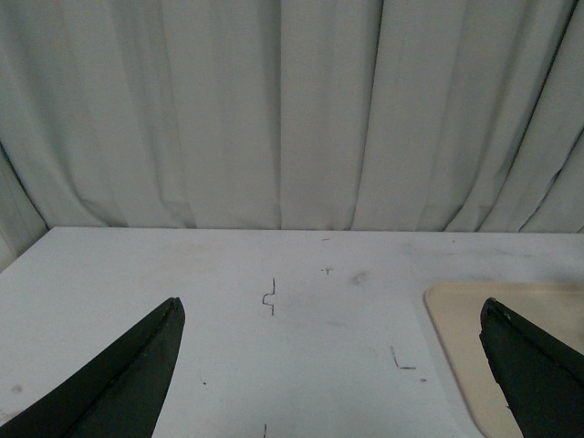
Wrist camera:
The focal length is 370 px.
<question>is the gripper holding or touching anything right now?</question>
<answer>no, the gripper is open and isn't holding anything.</answer>
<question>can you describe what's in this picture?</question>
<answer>two black gripper fingers are open over a white table with a few dark marks and a tan board at the right, with pale grey curtains hanging behind.</answer>
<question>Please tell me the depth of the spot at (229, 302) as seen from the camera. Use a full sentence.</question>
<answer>From the lens, the spot at (229, 302) is about 47.4 cm away.</answer>
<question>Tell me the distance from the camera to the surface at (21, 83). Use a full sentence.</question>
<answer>Relative to the camera, the surface at (21, 83) sits at a depth of 46.8 cm.</answer>
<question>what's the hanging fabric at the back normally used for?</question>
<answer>covering or screening off an area</answer>
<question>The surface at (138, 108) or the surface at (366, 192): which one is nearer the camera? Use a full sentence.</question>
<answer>Between the surface at (138, 108) and the surface at (366, 192), the one that comes first in depth is the surface at (138, 108).</answer>
